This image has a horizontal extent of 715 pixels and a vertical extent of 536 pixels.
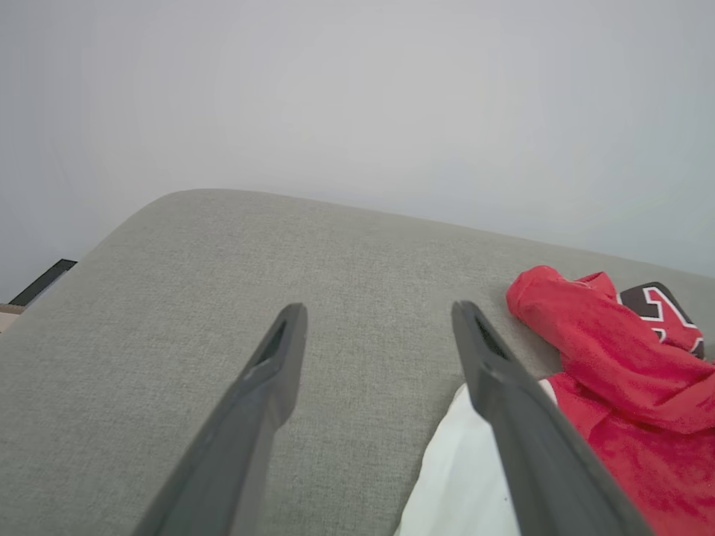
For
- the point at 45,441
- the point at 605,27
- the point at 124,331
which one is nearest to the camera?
the point at 45,441

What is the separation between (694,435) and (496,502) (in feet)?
0.517

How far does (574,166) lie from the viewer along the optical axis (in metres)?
0.568

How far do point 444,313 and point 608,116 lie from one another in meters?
0.450

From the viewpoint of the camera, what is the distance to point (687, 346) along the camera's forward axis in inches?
9.70

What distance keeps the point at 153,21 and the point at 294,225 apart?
358mm

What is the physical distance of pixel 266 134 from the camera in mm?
577

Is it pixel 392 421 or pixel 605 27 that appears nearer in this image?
pixel 392 421

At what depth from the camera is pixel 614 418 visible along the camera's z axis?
0.783 ft

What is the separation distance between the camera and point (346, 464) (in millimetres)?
218

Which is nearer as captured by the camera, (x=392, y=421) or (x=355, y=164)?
(x=392, y=421)

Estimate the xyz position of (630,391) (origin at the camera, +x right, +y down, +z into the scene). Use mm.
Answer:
(180, 83, 228)

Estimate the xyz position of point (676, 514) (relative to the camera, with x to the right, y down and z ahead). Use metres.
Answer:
(0.181, 0.141, 0.190)

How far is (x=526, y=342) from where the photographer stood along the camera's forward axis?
30.3cm

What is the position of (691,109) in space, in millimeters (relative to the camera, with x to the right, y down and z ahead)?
(507, -241, 499)

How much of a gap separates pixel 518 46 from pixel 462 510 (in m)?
0.541

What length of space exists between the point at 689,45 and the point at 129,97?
817 mm

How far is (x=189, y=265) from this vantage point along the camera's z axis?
0.349 meters

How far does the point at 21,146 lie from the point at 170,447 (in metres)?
0.682

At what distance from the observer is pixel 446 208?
632 mm

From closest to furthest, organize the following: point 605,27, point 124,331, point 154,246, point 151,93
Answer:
point 124,331 → point 154,246 → point 605,27 → point 151,93

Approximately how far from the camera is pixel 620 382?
0.232 meters

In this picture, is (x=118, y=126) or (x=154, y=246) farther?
(x=118, y=126)
